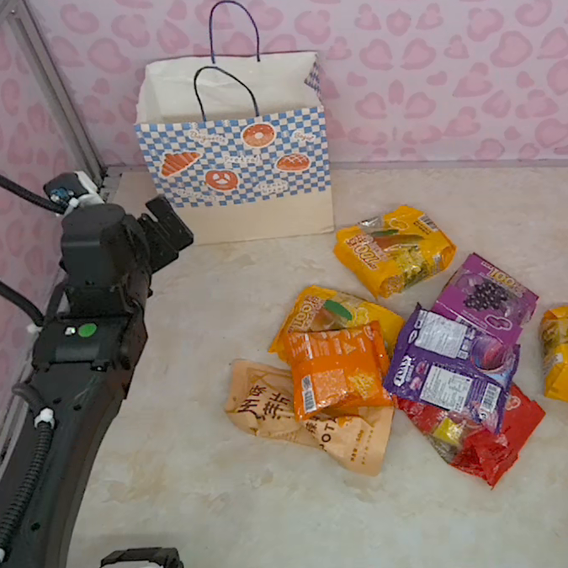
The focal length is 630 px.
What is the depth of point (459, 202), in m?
1.189
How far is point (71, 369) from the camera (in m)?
0.524
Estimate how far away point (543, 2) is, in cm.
101.1
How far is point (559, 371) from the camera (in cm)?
88.0
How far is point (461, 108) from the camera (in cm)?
116.8
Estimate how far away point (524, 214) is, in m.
1.155
